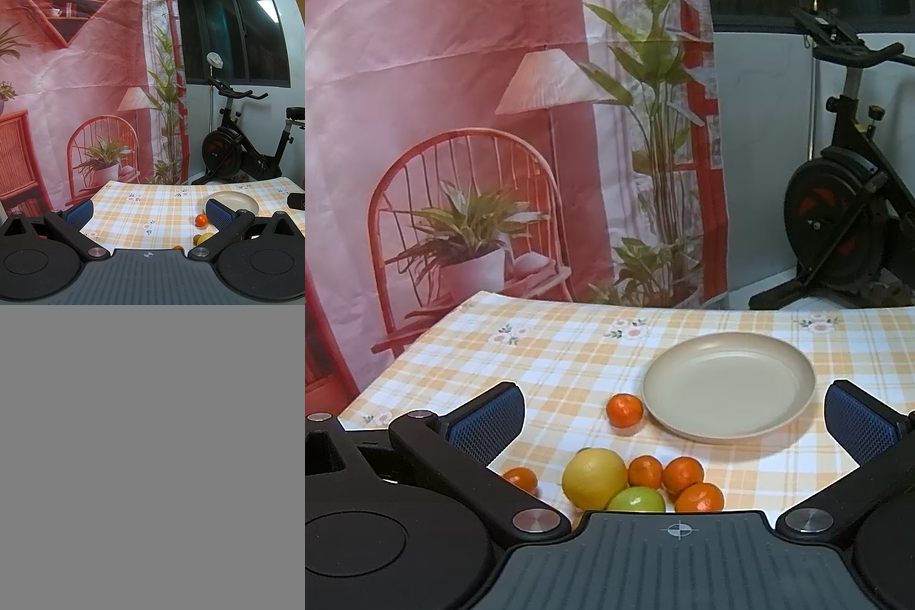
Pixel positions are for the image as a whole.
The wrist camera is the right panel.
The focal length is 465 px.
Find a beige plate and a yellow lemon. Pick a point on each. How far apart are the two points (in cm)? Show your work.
Beige plate: pixel (730, 387), depth ≈ 53.0 cm
Yellow lemon: pixel (595, 477), depth ≈ 36.9 cm
Gap across the image ≈ 14.0 cm
Depth gap = 53.0 − 36.9 = 16.1 cm
Straight-line distance = √(gap across the image² + depth gap²) = √(14.0² + 16.1²) = 21.3 cm
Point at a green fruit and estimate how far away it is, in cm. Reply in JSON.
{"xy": [637, 499], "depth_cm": 35.0}
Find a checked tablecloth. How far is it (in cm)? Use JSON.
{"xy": [571, 358], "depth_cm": 62.2}
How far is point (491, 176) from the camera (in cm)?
83.9
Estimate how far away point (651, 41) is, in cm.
98.8
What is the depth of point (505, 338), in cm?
67.9
